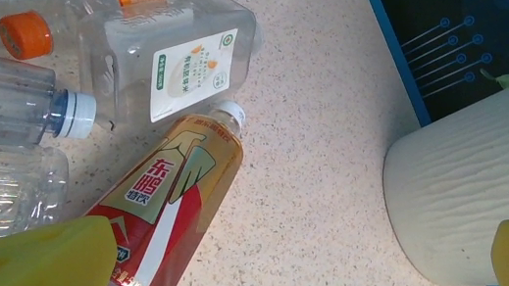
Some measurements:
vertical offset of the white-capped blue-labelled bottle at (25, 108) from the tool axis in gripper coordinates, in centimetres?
In the end effector's frame, the vertical correction needed to align with the white-capped blue-labelled bottle at (25, 108) is 3.7cm down.
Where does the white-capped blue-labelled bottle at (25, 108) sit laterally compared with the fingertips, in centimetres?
The sideways correction needed to align the end effector with the white-capped blue-labelled bottle at (25, 108) is 16.8cm left.
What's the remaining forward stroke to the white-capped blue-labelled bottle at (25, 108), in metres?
For the fingertips to be even with the white-capped blue-labelled bottle at (25, 108), the arm must advance 0.131m.
